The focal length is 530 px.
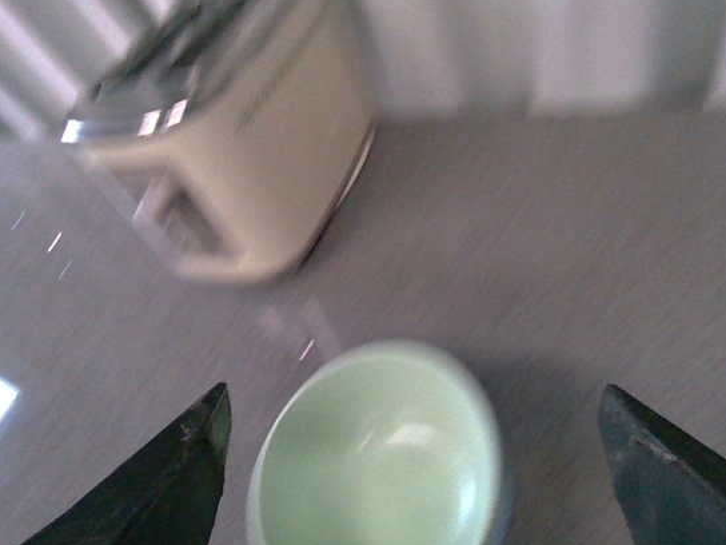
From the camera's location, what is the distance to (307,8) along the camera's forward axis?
45.0 cm

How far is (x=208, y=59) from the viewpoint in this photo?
14.97 inches

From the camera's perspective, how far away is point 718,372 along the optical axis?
305mm

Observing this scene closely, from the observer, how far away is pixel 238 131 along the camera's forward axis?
1.242 feet

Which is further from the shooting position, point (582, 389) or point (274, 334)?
point (274, 334)

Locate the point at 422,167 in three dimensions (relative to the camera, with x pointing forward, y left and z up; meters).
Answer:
(0.517, -0.057, 0.102)

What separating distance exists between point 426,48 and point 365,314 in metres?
0.26

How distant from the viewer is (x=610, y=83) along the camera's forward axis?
45.6cm

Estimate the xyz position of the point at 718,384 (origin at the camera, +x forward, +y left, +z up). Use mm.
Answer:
(301, -204, -64)

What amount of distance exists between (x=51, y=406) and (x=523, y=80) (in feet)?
1.69

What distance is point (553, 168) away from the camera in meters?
0.46

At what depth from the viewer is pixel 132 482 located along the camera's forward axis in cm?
7.2

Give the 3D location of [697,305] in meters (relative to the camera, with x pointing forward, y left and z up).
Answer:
(0.336, -0.213, -0.021)

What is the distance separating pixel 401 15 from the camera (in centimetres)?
47.4

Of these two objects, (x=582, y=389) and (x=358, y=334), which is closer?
(x=582, y=389)

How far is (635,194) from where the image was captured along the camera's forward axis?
1.356ft

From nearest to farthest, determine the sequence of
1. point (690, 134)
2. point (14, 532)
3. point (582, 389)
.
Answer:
point (582, 389) → point (14, 532) → point (690, 134)

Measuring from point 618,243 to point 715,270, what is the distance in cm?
6.4

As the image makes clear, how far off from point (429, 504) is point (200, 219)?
0.816 feet

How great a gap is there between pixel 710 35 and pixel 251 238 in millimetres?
390

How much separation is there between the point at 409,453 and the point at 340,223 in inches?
9.71

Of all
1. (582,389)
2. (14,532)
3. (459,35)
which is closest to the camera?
(582,389)

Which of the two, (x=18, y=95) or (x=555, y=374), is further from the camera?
(x=18, y=95)
